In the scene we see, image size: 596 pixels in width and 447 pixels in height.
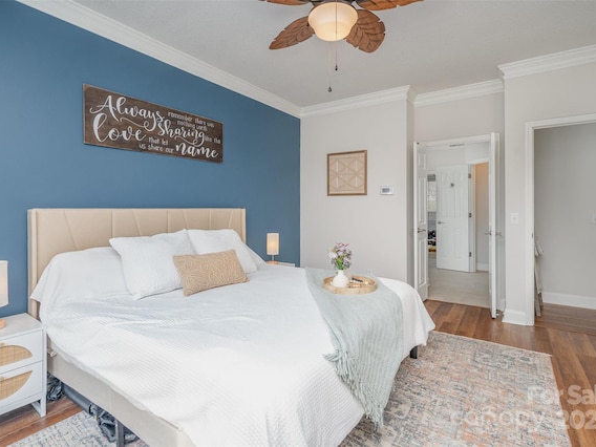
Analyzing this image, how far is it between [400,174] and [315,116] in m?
1.62

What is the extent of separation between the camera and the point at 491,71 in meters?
3.59

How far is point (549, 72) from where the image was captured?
3.32 metres

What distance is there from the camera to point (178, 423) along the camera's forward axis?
4.21 feet

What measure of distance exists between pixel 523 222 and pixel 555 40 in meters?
1.77

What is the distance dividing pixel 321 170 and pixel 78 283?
350cm

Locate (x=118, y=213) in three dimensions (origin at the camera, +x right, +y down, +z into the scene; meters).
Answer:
(-1.48, -0.08, 2.64)

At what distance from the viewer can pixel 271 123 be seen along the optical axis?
14.5 ft

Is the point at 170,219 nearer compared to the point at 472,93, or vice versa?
the point at 170,219

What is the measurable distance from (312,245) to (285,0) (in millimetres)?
3505

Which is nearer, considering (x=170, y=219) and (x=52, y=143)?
(x=52, y=143)

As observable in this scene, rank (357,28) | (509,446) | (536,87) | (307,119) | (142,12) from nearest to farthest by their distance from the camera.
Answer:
1. (509,446)
2. (357,28)
3. (142,12)
4. (536,87)
5. (307,119)

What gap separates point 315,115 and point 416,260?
260cm

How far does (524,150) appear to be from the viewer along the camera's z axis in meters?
3.45

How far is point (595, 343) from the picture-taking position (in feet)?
9.61

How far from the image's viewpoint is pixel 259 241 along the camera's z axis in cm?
425

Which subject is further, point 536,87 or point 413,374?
point 536,87

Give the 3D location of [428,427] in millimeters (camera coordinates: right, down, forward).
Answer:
(744, 1161, 1813)

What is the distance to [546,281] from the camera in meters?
4.25

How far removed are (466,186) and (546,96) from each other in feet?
10.3

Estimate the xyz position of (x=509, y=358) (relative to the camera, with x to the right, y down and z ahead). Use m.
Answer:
(1.76, 1.12, 2.65)

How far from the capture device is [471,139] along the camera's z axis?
401cm

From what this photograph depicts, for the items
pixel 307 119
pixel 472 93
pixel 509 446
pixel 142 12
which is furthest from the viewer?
pixel 307 119
